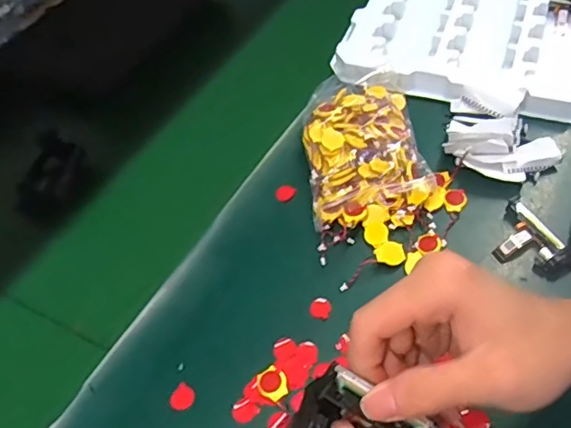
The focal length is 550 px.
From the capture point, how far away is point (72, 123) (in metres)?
0.657

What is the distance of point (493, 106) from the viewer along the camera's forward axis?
491 millimetres

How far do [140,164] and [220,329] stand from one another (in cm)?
17.6

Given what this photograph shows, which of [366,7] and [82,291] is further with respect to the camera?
[366,7]

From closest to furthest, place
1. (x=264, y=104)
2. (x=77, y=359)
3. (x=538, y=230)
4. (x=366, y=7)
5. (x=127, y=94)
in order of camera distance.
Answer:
(x=538, y=230), (x=77, y=359), (x=264, y=104), (x=366, y=7), (x=127, y=94)

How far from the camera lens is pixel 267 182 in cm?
50.2

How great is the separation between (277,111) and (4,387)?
0.312m

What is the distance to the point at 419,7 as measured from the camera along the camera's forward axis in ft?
1.981

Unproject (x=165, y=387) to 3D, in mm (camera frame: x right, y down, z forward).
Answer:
(-81, 125, 412)

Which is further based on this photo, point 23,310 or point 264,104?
point 264,104

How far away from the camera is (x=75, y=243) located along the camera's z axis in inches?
19.35

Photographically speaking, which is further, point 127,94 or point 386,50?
point 127,94

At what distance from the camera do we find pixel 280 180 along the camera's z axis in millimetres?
502

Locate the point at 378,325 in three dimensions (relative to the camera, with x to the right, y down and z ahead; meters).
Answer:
(0.044, 0.052, 0.251)

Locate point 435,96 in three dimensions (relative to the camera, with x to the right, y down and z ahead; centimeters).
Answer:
(14.9, -11.6, 52.8)

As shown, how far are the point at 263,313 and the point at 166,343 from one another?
72 mm

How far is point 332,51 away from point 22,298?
1.162 ft

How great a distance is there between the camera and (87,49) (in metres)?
0.705

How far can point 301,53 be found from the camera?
58.0 cm

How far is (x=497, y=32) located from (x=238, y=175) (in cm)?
31.2

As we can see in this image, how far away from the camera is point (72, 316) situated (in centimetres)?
47.4

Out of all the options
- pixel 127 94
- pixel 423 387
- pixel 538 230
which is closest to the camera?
pixel 423 387

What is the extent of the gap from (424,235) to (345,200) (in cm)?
7.3
